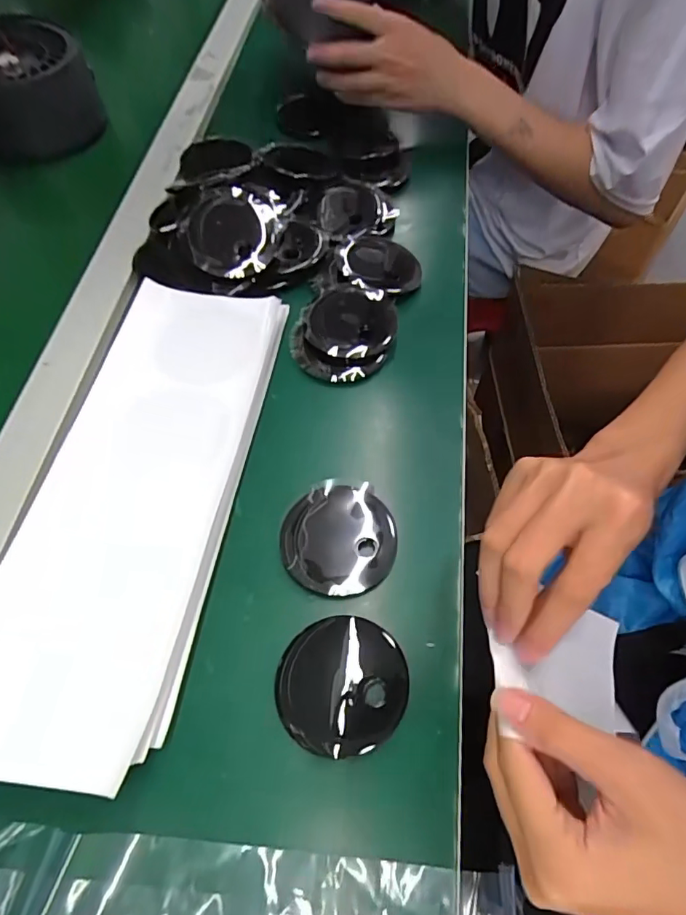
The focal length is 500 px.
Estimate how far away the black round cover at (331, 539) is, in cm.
34.4
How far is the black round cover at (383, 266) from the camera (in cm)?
45.8
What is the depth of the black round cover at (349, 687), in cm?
30.2
